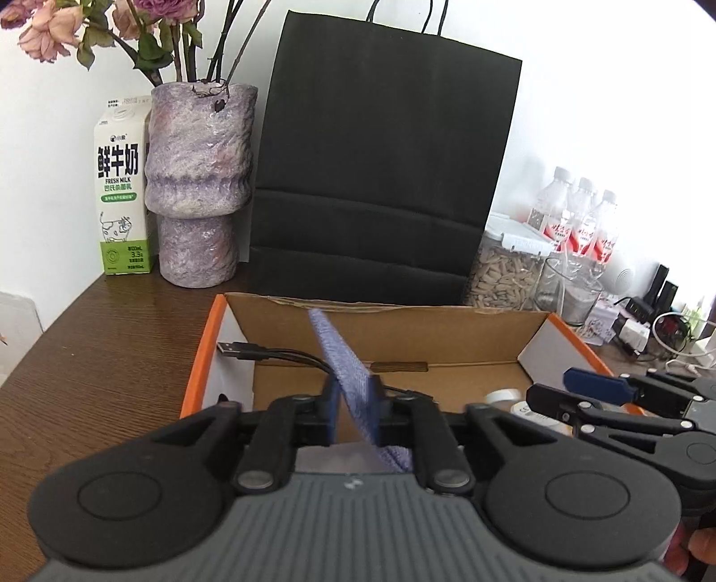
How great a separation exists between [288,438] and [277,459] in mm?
11

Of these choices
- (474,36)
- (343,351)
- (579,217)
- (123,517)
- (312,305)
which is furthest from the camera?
(579,217)

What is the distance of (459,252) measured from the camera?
371 millimetres

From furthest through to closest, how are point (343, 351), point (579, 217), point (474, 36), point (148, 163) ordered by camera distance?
point (579, 217)
point (474, 36)
point (148, 163)
point (343, 351)

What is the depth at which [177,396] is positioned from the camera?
0.241m

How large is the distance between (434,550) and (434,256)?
1.165ft

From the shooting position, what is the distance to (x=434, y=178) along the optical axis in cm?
33.1

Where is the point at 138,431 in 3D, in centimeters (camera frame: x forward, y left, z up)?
(20.1, 16.4, -10.0)

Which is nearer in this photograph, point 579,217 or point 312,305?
point 312,305

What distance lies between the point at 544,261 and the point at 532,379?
0.155m

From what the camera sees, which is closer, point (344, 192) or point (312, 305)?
point (312, 305)

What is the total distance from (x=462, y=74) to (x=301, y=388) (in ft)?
1.135

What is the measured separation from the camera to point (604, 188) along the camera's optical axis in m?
0.444

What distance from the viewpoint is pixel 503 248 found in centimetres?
37.5

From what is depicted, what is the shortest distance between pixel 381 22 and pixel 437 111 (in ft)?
0.572

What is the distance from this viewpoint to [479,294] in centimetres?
40.9

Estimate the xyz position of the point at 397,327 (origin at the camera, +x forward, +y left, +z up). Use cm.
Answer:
(29.5, -3.8, -2.5)

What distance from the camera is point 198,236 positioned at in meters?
0.354

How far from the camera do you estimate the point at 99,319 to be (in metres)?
0.295

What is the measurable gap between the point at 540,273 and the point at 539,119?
24.1cm

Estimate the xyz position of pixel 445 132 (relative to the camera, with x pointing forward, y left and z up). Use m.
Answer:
(0.306, -0.093, 0.173)

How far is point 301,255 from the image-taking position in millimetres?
367

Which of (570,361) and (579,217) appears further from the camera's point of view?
(579,217)
